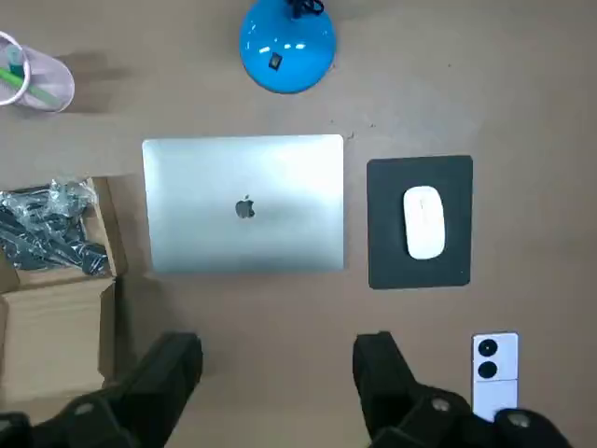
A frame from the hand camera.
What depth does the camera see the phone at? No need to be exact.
602 millimeters

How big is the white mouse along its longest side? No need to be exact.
114 millimeters

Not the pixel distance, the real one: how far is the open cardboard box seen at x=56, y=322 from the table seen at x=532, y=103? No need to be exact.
792 millimeters

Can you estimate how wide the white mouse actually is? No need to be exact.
60 millimeters

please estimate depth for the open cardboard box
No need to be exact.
543 millimeters

